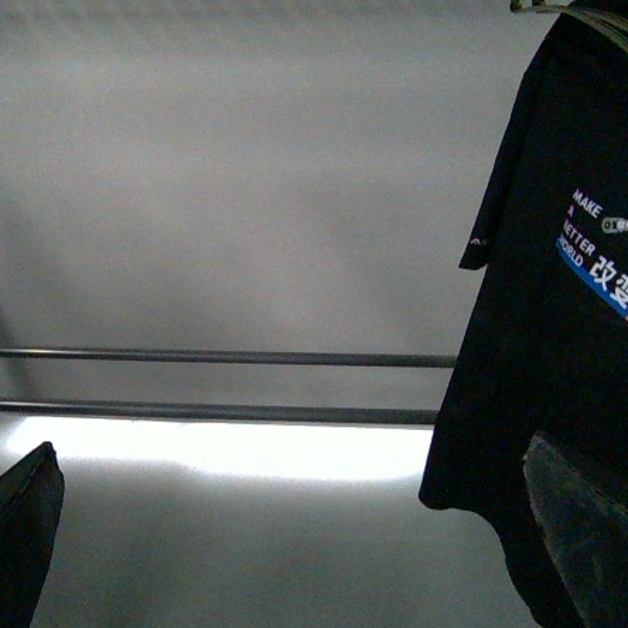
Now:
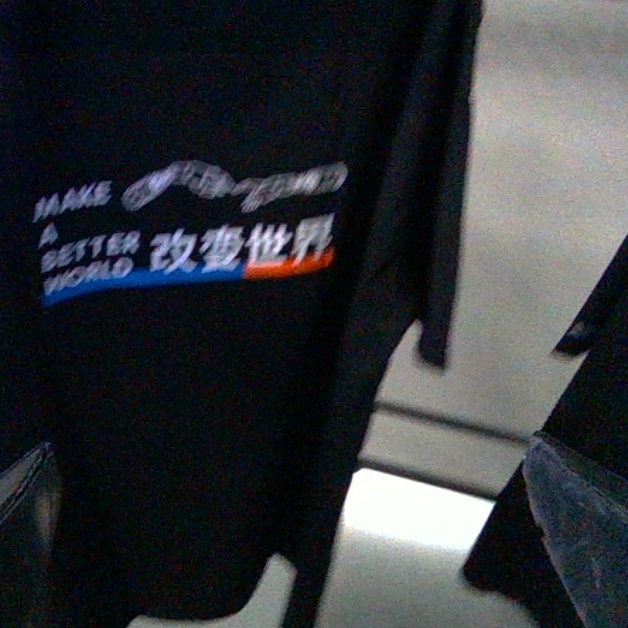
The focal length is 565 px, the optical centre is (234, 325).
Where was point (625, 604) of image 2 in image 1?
on the gripper
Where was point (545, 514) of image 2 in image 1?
on the gripper
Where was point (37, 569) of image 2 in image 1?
on the gripper
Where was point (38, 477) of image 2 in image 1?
on the gripper
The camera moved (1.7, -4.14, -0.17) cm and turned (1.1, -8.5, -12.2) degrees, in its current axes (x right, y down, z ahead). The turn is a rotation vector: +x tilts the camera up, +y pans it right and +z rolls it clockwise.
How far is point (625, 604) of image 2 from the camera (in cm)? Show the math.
Match in image 1: it moves with the camera, so can't triangulate
Estimated depth ≈ 7.8 cm
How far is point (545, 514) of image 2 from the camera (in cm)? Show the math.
Match in image 1: it moves with the camera, so can't triangulate
Estimated depth ≈ 9.5 cm
